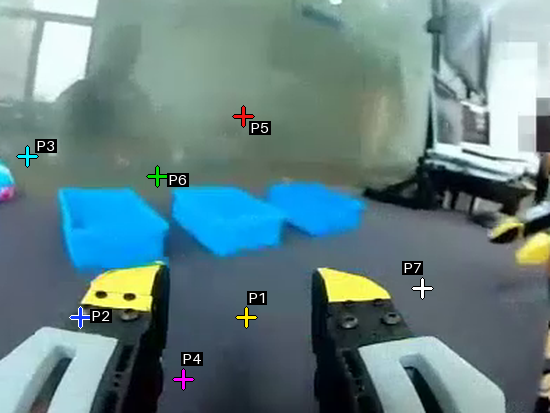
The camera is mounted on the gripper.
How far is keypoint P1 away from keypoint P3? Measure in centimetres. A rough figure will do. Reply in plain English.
distance from keypoint P1 to keypoint P3 is roughly 49cm
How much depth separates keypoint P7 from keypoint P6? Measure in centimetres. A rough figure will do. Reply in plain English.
The depth gap between keypoint P7 and the farther keypoint P6 is 25cm.
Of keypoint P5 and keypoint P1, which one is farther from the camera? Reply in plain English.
When keypoint P1 and keypoint P5 are compared by camera distance, the farther is keypoint P5.
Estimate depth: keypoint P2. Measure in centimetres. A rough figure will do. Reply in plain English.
The z-distance from the camera to keypoint P2 is 7cm.
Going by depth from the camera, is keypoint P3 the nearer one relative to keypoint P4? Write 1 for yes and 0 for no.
0
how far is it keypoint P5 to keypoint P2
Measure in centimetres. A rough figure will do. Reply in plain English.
The direct distance between keypoint P5 and keypoint P2 works out to 67cm.
